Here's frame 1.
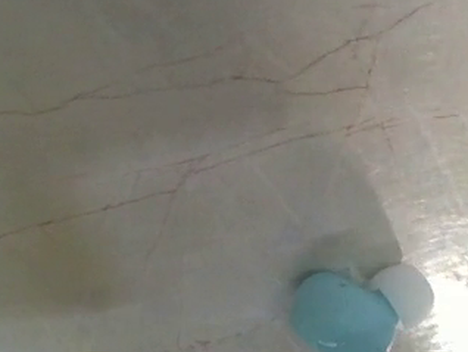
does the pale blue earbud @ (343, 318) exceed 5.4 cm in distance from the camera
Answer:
Yes.
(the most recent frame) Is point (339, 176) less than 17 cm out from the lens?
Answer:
Yes.
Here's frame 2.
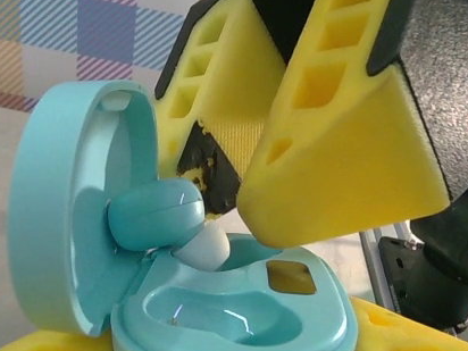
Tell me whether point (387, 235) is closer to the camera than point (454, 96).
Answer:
No.
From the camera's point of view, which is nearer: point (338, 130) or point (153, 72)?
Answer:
Should be point (338, 130).
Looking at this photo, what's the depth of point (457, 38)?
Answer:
Looks like 8.5 cm.
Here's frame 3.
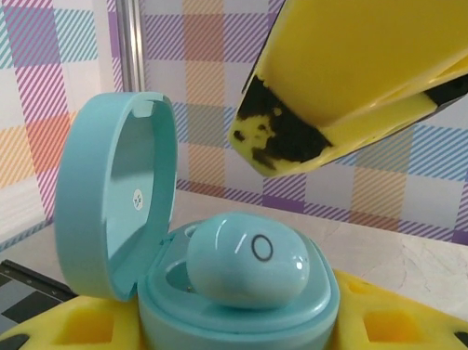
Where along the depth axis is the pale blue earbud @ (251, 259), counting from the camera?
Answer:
Approximately 6.7 cm.
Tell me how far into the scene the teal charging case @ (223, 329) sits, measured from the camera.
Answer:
Approximately 6.6 cm.
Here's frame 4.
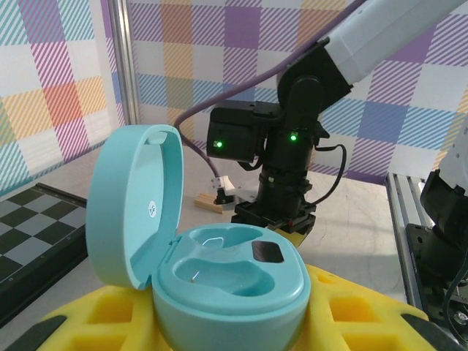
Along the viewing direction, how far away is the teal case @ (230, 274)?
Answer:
Its depth is about 7.2 cm.
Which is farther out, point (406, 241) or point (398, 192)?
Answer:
Point (398, 192) is farther.
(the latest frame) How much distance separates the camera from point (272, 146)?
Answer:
Around 33.4 cm.
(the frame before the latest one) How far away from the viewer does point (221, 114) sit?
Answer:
The depth is 73.9 cm.
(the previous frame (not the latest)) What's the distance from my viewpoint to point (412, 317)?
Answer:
7.4 cm or so.
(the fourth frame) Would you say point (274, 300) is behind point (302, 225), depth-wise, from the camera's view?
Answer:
No.
